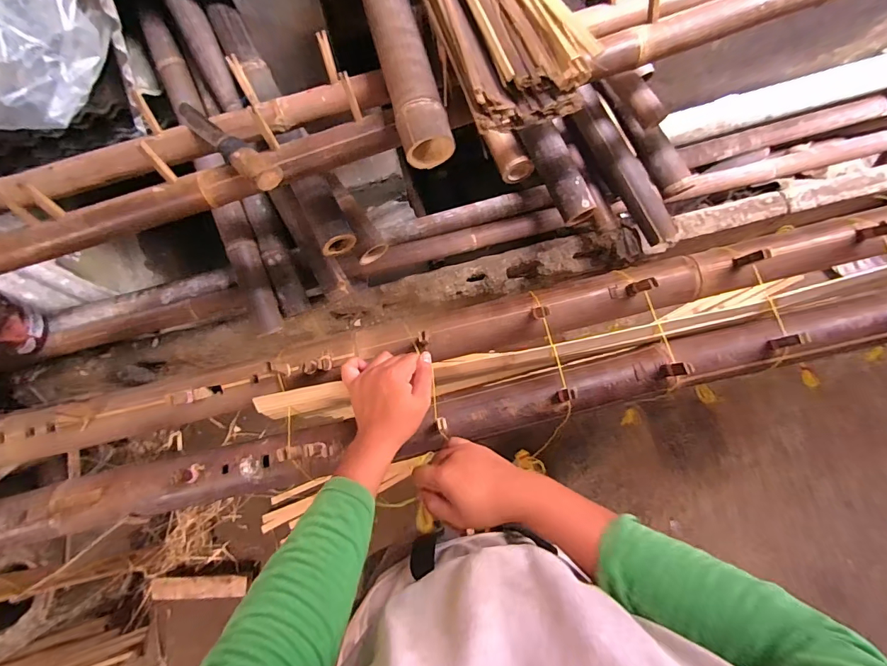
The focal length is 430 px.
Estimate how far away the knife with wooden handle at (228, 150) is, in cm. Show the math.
Edge pixels: (179, 106), (279, 186)
Actual size: about 21.1 cm
Size in the image = sqrt((279 - 179)^2 + (186 - 106)^2) = 128 px
Depth = focal length * actual size / size in the image = 430 * 21.1 / 128 = 70.9 cm
